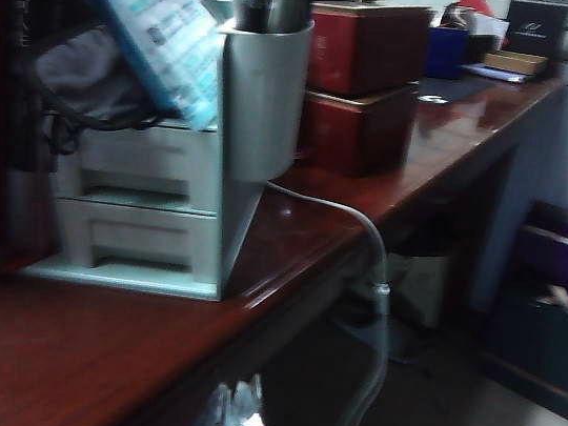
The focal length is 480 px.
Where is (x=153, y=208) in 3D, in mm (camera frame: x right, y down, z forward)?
(-92, -3, 332)

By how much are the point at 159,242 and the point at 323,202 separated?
0.207 metres

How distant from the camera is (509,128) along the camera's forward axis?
0.828 m

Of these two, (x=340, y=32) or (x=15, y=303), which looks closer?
(x=15, y=303)

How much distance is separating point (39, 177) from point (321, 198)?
277 millimetres

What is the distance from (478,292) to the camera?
4.472ft

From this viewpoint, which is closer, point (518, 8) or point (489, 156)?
point (489, 156)

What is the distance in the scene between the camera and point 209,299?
352 millimetres

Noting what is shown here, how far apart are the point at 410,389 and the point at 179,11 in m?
1.092

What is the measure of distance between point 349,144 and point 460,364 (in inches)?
36.44

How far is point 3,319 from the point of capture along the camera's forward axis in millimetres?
320

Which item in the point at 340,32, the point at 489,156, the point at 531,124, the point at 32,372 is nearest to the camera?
the point at 32,372

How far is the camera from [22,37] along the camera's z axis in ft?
0.986

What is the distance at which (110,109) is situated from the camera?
0.295 m

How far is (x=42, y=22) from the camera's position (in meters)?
0.299

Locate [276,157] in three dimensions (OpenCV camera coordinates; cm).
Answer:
(-0.5, -3.7, 31.9)

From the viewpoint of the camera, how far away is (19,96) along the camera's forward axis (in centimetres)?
31.9

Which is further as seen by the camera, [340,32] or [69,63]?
[340,32]

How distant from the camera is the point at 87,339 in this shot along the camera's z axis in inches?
12.21

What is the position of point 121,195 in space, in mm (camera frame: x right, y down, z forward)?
(-116, -13, 339)

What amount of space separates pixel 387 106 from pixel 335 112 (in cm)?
6.5

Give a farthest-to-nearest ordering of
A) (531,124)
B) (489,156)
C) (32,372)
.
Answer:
(531,124) → (489,156) → (32,372)

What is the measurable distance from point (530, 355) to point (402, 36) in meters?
0.914
